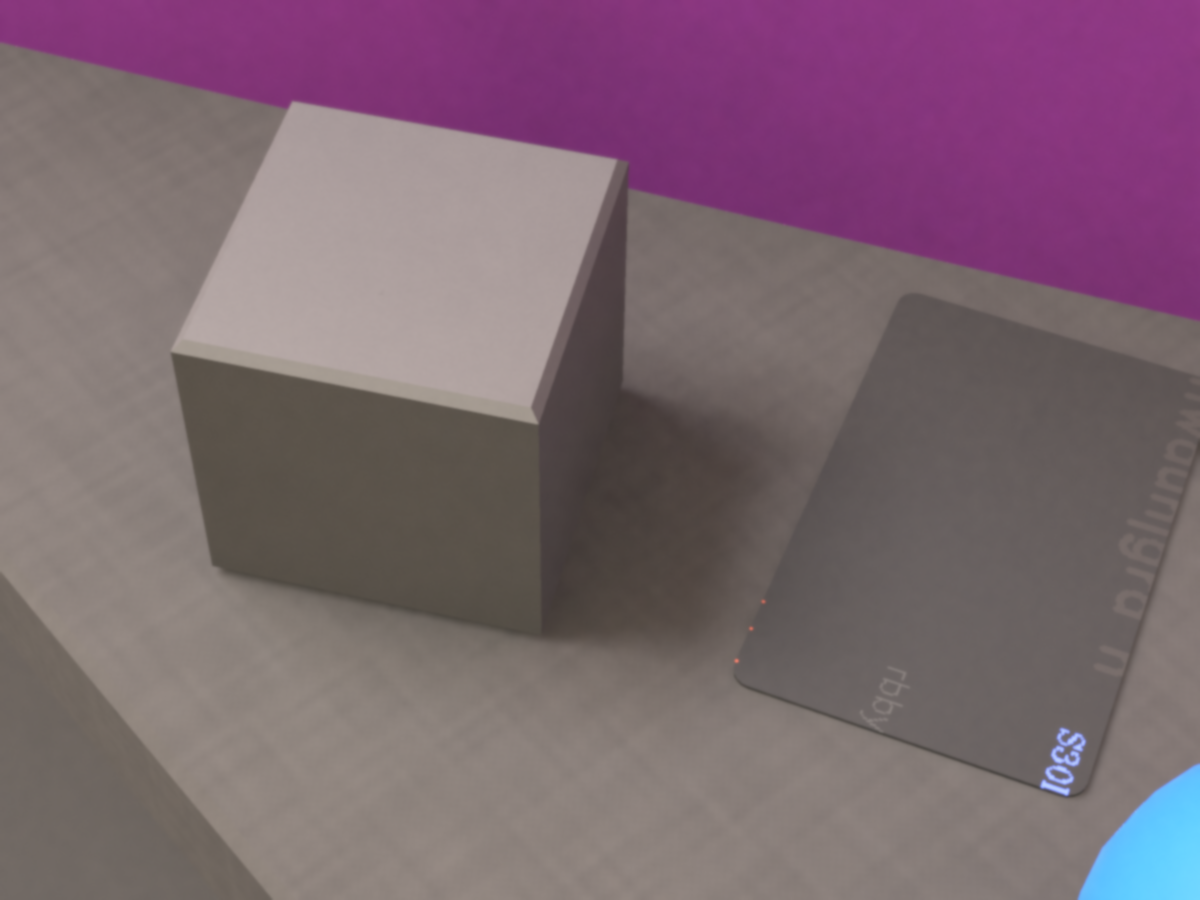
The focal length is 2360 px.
What's the as-the-crow-flies distance from the point at column 831, row 326 to the cube near column 408, row 364? Give it in inches. Format: JSON
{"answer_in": 3.9}
What's the as-the-crow-flies distance from the point at column 739, row 495 to the card near column 980, row 544? Give it in inches. Format: JSON
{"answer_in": 1.5}
What's the as-the-crow-flies distance from the point at column 757, row 539 to the point at column 1019, row 439? Give it in inches. Format: JSON
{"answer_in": 1.9}
